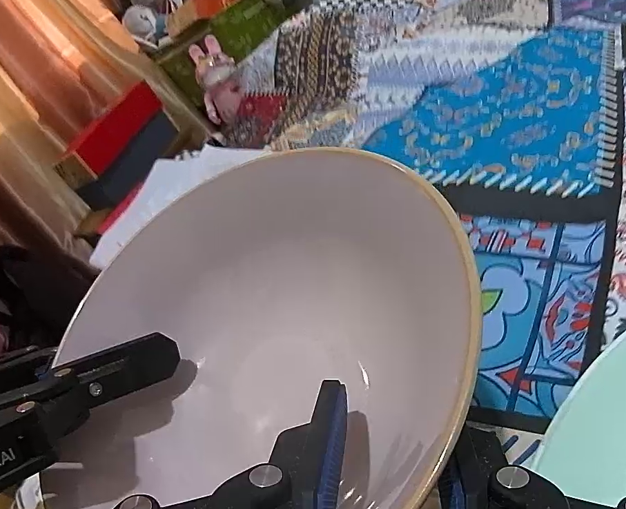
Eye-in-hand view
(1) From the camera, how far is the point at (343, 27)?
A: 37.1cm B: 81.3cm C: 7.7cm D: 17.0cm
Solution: B
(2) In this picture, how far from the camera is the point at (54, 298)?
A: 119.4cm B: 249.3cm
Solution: A
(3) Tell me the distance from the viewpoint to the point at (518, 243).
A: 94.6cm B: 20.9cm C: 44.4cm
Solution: B
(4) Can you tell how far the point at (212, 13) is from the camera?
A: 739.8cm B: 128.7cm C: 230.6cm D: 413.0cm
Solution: B
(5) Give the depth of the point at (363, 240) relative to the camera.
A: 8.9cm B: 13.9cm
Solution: B
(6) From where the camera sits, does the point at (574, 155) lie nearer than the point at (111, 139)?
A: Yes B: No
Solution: A
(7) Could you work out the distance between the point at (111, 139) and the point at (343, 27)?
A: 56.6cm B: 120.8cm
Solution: A
